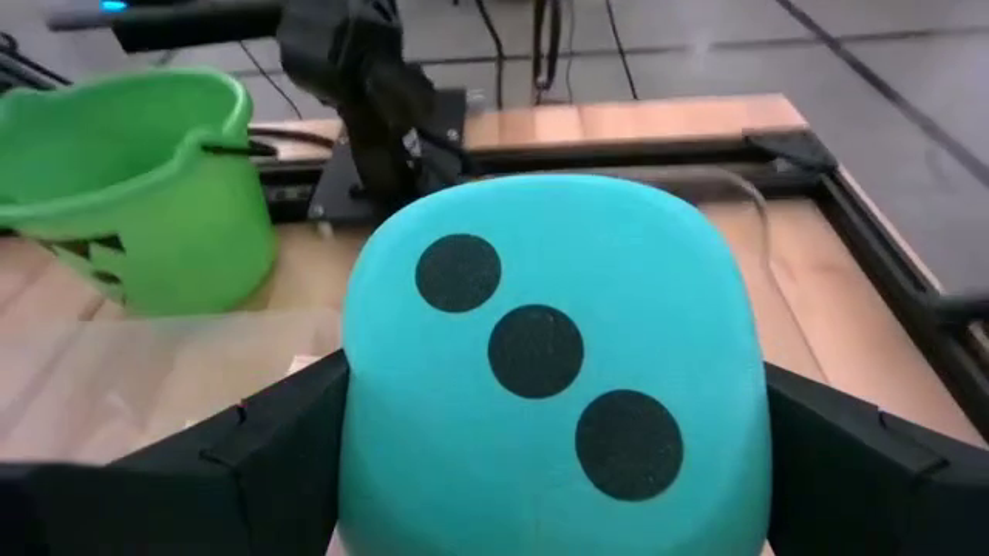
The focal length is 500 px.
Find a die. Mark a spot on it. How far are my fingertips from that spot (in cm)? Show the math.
Where the fingertips would meet: pixel (542, 365), depth ≈ 10.9 cm
Die: pixel (558, 417), depth ≈ 8.1 cm
Forward = object depth - fingertip depth = 8.1 - 10.9 = -2.8 cm
Right of the fingertips ≈ 0.0 cm
Down from the fingertips ≈ 0.4 cm
Distance = √(forward² + right² + down²) = √((-2.8)² + 0.0² + 0.4²) = 2.8 cm
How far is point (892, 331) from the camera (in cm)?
33.0
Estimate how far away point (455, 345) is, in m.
0.086
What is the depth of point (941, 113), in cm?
214.3
